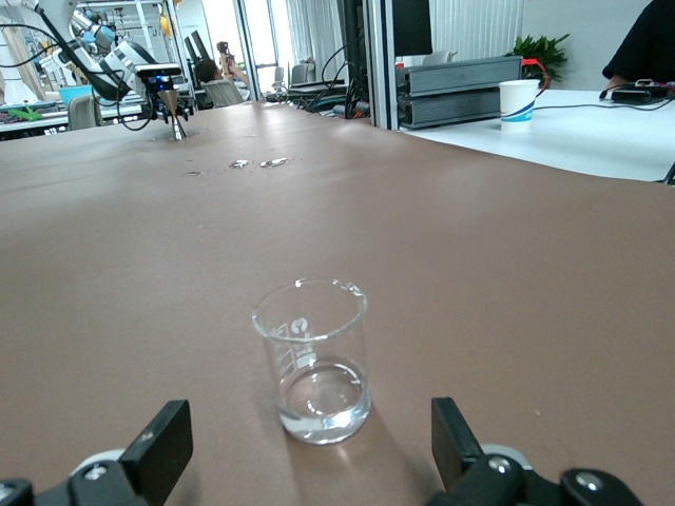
the spot at pixel x=96, y=65 camera depth = 100.9 centimeters
depth at the spot at pixel x=253, y=436 = 18.6 centimeters
camera range gap the spot at pixel x=424, y=73 over the spot at pixel x=91, y=181 = 12.2 centimeters
further back: the spot at pixel x=391, y=362 or the spot at pixel x=235, y=481 = the spot at pixel x=391, y=362
